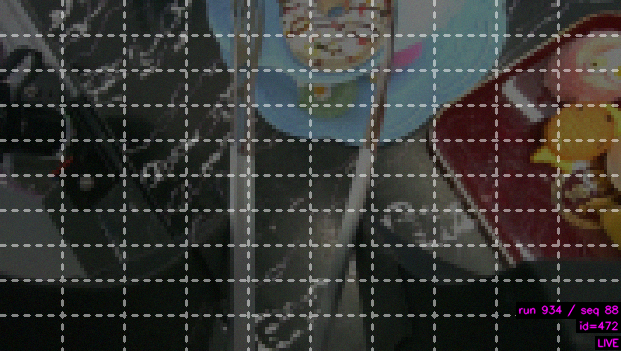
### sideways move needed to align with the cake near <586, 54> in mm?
right: 207 mm

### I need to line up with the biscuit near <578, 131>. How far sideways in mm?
right: 204 mm

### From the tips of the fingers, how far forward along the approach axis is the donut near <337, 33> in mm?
about 93 mm

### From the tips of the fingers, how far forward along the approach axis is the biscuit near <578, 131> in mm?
about 88 mm

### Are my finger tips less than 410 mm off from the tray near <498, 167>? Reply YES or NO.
YES

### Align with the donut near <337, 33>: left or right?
right

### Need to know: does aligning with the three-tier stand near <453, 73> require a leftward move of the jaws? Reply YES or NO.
NO

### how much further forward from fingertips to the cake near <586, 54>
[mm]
about 129 mm

